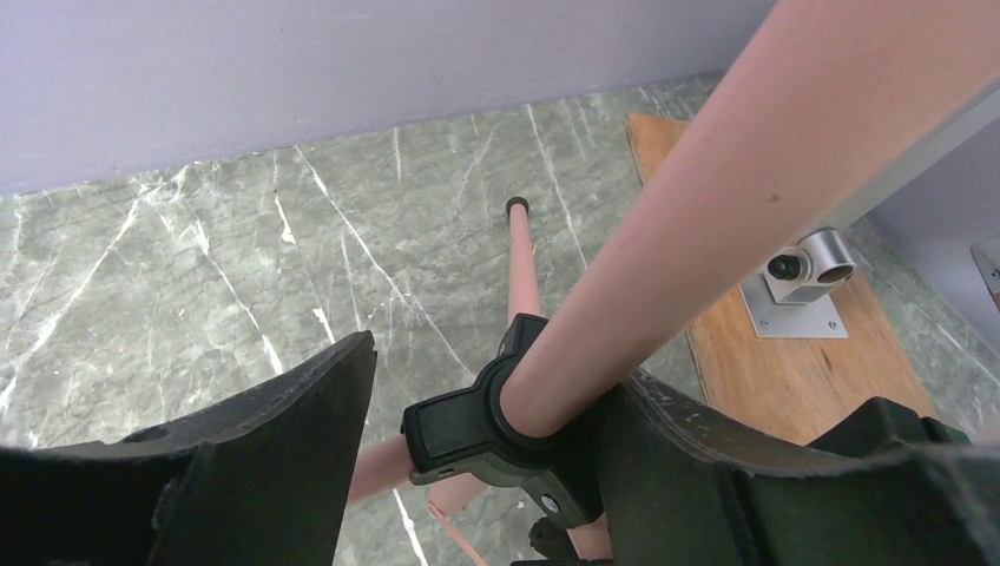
Is the wooden board at (785, 383) rightward of where the gripper currently is? -> yes
How much reach is still needed along the approach axis to get level with the wooden board at (785, 383)? -> I'd say 12.3 cm.
